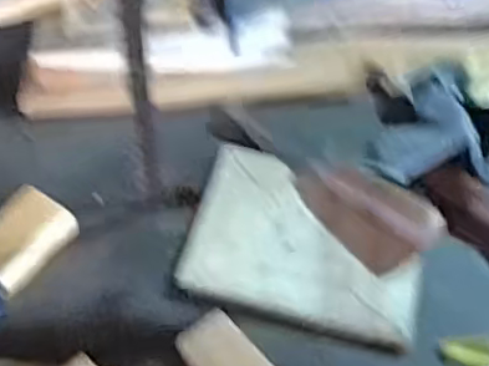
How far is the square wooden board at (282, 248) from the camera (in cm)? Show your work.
Endpoints: (194, 214), (421, 281)
Actual size ≈ 19.3 cm
Size in pixels = √((421 − 194)² + (281 − 214)²) = 237 px
Focal length ≈ 770 px
Depth = focal length × actual size ÷ size in pixels = 770 × 19.3 ÷ 237 = 62.7 cm
